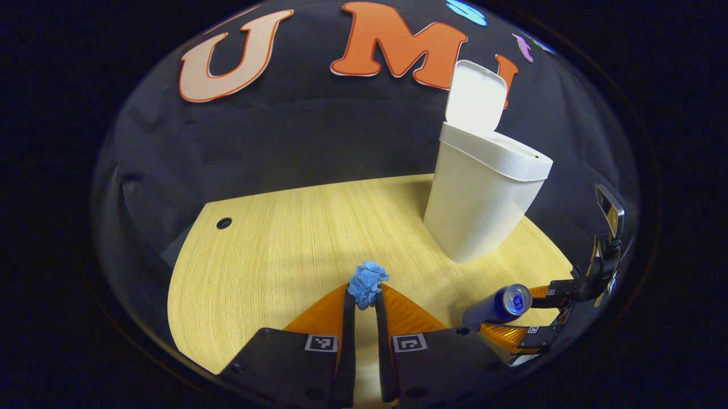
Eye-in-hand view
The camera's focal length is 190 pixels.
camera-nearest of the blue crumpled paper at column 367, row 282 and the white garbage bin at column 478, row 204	the blue crumpled paper
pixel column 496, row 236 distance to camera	11.4in
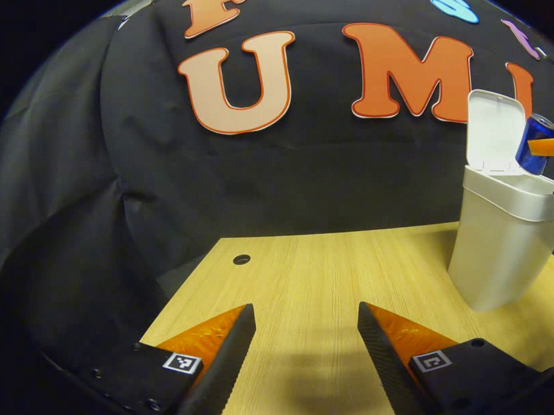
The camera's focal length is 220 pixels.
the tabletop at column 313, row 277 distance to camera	18.6in
